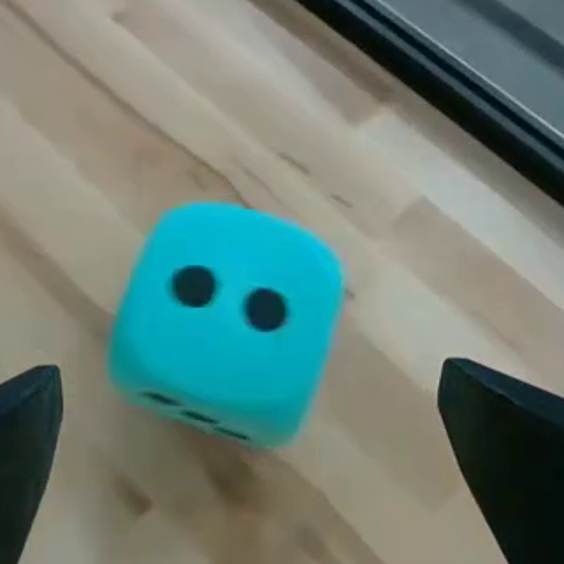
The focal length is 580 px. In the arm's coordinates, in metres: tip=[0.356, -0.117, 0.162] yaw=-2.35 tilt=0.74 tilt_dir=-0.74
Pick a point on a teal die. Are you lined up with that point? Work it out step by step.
Teal die: at (224, 327)
Where the gripper would land if lowered straight down: (244, 471)
Offset right in the image ≈ -0.009 m
Offset up in the image ≈ 0.045 m
Image right, in the arm's axes = (cos(yaw), sin(yaw)) = (cos(-2.35), sin(-2.35)) = (-0.703, -0.711)
Image up, in the arm's axes = (-sin(yaw), cos(yaw)) = (0.711, -0.703)
Move = offset right × image right + offset up × image up = -0.009 × (-0.703, -0.711) + 0.045 × (0.711, -0.703) = (0.038, -0.025) m
Goal = tip + move = (0.356, -0.117) + (0.038, -0.025) = (0.394, -0.142) m
Distance to move = √(0.038² + (-0.025)²) = 0.045 m
Lined up (within 0.02 m)? 0.045 ≥ 0.02, so no
